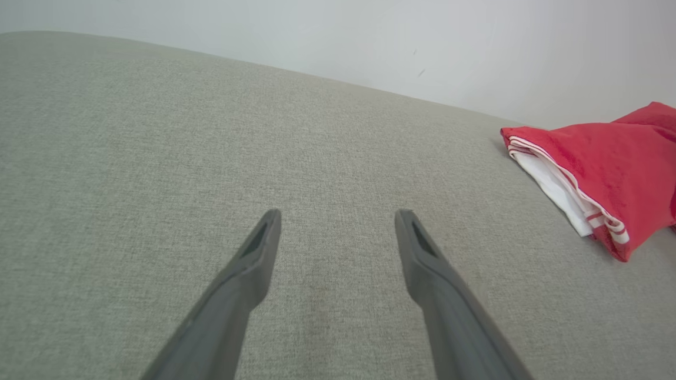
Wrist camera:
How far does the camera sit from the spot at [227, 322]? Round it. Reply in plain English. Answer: The distance from the camera to the spot at [227, 322] is 0.07 metres.
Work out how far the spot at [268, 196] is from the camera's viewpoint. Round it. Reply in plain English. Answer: The spot at [268, 196] appears at a camera distance of 0.19 metres.
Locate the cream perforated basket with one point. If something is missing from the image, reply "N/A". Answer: N/A
